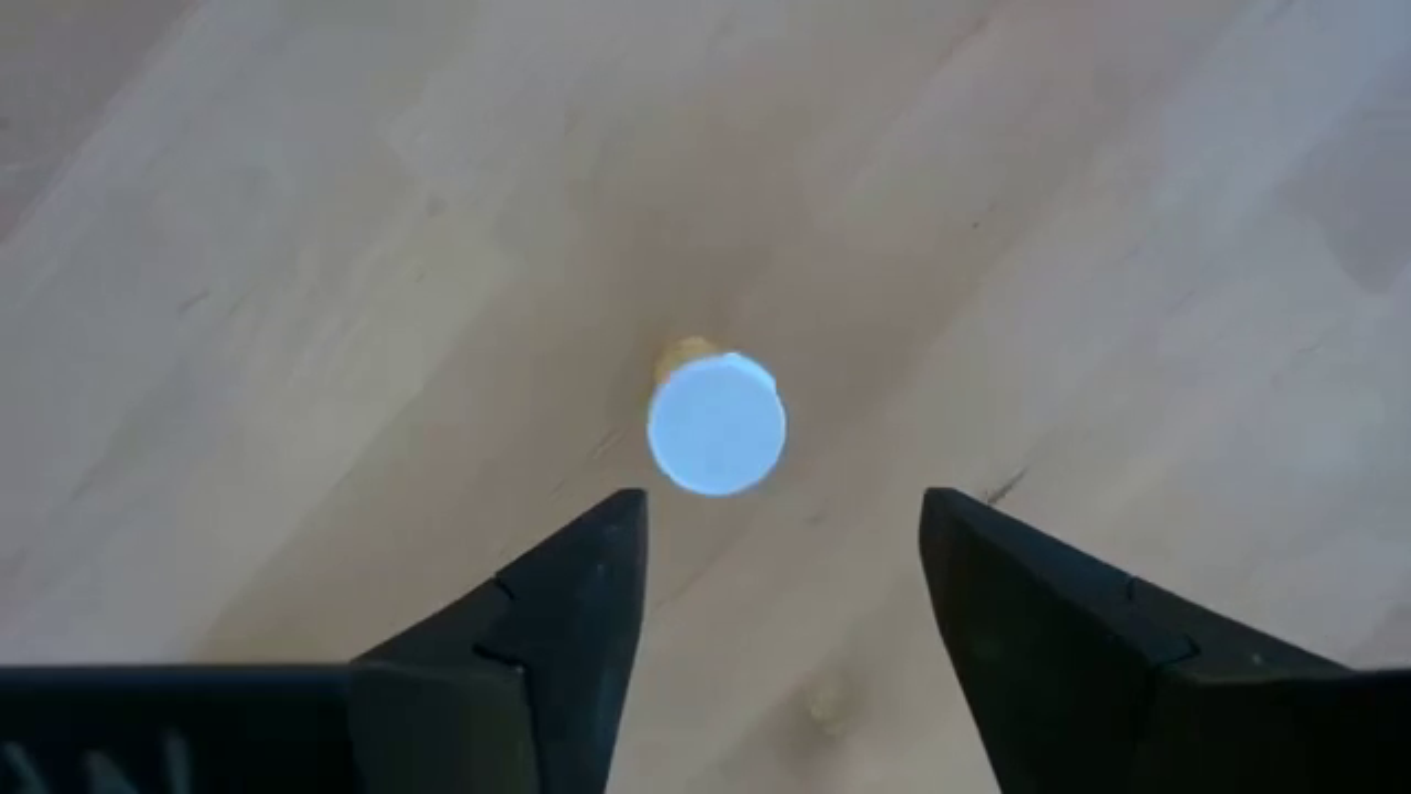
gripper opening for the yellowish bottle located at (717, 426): 2.8 cm
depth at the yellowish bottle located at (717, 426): 14.4 cm
